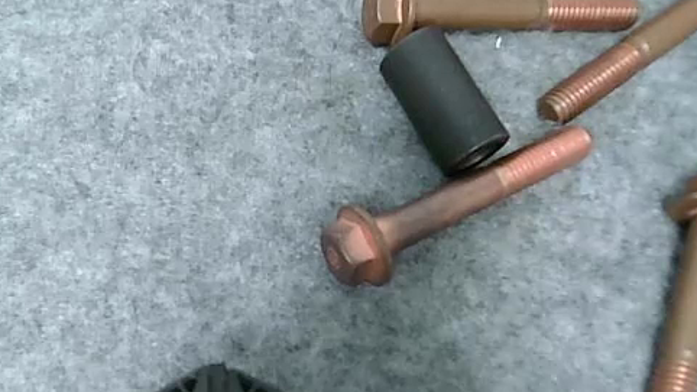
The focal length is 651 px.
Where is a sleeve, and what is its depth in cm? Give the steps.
Pixel: (446, 96)
Opposite edges: (401, 40), (481, 163)
Span in pixels = √((481 − 401)² + (163 − 40)²) = 147 px
True span ≈ 3.6 cm
Distance = focal length × true span ÷ span in pixels = 651 × 3.6 ÷ 147 = 15.9 cm
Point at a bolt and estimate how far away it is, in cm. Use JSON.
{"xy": [457, 196], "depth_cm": 15.8}
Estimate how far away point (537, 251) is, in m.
0.165
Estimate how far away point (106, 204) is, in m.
0.166
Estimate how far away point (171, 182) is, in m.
0.168
